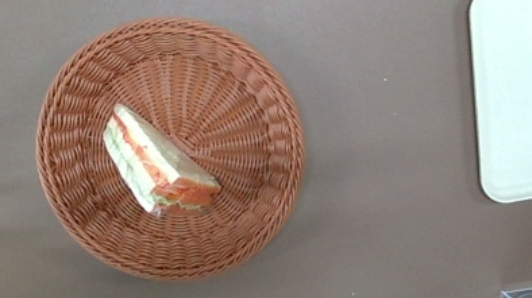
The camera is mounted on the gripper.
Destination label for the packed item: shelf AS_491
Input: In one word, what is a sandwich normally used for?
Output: Eating
Input: Teleop here, how wide is the round reddish-brown woven wicker basket at (83, 188) so I can set the jaws? Use a full sentence.
Output: The real width of the round reddish-brown woven wicker basket at (83, 188) is roughly 292 millimetres.
Input: Estimate the camera's range to the round reddish-brown woven wicker basket at (83, 188). Use a full sentence.
Output: The camera sees the round reddish-brown woven wicker basket at (83, 188) at a depth of 611 millimetres.
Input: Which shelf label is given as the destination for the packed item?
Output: Shelf AS_491
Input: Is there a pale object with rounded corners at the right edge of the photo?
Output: Yes, a pale object with rounded corners is at the right edge.
Input: Please determine how far apart the round reddish-brown woven wicker basket at (83, 188) and the small triangular white-bread sandwich at (157, 162) are. Use a full sentence.
Output: The round reddish-brown woven wicker basket at (83, 188) and the small triangular white-bread sandwich at (157, 162) are 142 millimetres apart.
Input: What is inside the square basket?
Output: The basket is round, not square; it holds a sandwich.
